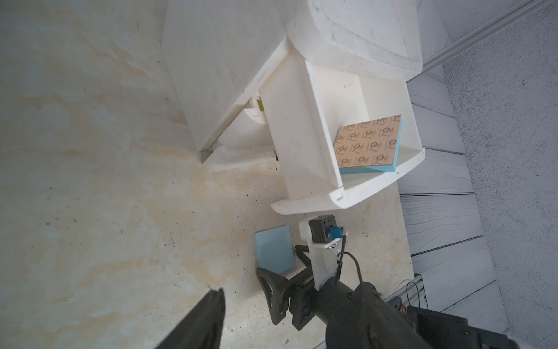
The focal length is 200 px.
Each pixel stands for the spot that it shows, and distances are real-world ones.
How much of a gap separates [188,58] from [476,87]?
86.1 cm

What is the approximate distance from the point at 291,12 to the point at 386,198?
674 mm

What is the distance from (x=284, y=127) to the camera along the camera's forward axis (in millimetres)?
184

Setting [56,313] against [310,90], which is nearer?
[310,90]

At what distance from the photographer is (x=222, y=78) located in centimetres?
20.4

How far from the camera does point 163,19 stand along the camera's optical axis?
314mm

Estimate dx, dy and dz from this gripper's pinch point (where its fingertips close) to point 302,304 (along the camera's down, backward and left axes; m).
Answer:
(0.091, -0.153, -0.020)

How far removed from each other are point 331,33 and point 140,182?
270 mm

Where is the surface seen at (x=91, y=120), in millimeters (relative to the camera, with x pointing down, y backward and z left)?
(-73, -236, 236)

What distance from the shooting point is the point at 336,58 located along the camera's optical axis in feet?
0.496

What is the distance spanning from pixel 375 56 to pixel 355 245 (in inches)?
17.47

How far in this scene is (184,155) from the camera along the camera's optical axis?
0.969 ft

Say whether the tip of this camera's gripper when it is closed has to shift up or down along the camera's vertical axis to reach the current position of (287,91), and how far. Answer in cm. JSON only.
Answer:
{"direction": "up", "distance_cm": 12.6}

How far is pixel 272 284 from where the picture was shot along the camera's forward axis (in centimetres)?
26.8

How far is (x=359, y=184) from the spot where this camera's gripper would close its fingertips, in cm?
11.1

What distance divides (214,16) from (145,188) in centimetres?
20.7

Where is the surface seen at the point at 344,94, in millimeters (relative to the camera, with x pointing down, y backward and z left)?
(-132, -303, -91)

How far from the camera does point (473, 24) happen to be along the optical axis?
60.4 cm

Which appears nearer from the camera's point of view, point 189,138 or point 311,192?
point 311,192

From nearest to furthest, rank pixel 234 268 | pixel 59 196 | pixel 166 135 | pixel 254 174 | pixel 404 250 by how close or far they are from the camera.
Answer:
pixel 59 196 → pixel 166 135 → pixel 234 268 → pixel 254 174 → pixel 404 250

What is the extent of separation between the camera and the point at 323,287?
26.2 centimetres

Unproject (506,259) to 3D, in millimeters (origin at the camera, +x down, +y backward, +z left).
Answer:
(208, -582, -660)

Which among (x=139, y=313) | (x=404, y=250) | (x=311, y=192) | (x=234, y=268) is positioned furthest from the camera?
(x=404, y=250)

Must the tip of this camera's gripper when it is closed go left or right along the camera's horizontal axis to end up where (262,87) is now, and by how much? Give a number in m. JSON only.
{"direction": "left", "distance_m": 0.022}

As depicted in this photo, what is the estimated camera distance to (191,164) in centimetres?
30.0

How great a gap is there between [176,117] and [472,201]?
2.827 feet

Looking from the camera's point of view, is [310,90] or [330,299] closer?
[310,90]
